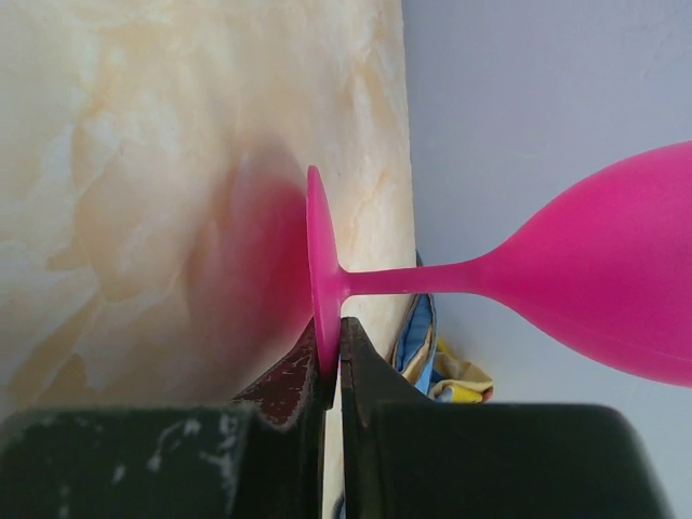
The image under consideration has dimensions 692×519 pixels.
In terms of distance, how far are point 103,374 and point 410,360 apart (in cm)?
20.2

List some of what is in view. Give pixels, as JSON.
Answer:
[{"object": "bright pink plastic wine glass", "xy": [607, 292]}]

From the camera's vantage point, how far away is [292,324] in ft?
0.498

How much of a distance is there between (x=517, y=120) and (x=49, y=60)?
0.288m

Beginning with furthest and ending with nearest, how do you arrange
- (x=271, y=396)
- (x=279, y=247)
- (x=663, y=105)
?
(x=663, y=105), (x=279, y=247), (x=271, y=396)

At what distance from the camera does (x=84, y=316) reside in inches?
3.09

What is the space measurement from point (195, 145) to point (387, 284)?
7.3cm

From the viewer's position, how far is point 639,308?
10.8cm

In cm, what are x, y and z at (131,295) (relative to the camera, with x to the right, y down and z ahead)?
(-4.5, 0.7, 8.8)

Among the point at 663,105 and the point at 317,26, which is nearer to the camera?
the point at 317,26

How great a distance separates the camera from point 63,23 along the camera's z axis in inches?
2.76

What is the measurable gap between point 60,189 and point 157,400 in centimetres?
5.1

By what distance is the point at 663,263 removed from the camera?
104mm

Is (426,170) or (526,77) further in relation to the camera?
(426,170)

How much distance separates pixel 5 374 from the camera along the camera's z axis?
6.7cm

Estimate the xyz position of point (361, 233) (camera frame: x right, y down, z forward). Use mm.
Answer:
(8, -15, 205)

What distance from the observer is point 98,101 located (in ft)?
0.253

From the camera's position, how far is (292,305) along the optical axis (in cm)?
15.0
